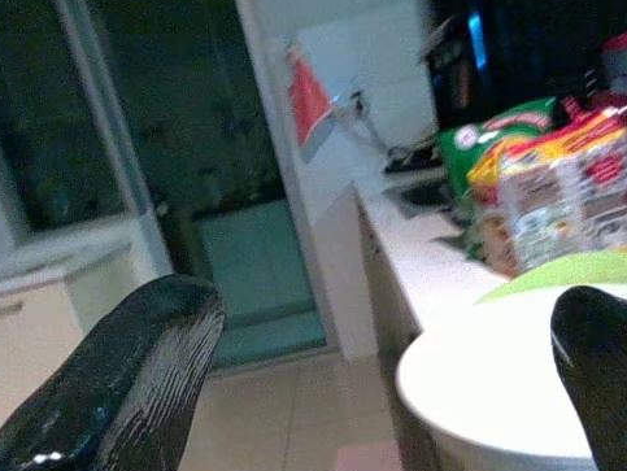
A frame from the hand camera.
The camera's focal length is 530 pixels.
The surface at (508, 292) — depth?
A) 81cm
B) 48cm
B) 48cm
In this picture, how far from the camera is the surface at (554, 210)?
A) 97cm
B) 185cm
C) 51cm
C) 51cm
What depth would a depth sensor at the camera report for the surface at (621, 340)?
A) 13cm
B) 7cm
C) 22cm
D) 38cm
B) 7cm
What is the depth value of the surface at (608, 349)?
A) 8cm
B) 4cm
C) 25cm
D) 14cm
A) 8cm
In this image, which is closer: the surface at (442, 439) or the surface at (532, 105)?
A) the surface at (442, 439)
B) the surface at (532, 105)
A) the surface at (442, 439)
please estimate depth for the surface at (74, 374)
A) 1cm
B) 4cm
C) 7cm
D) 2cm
C) 7cm
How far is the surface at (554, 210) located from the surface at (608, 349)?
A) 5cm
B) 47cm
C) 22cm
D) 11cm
B) 47cm
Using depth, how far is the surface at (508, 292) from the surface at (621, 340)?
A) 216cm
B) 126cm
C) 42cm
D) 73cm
C) 42cm
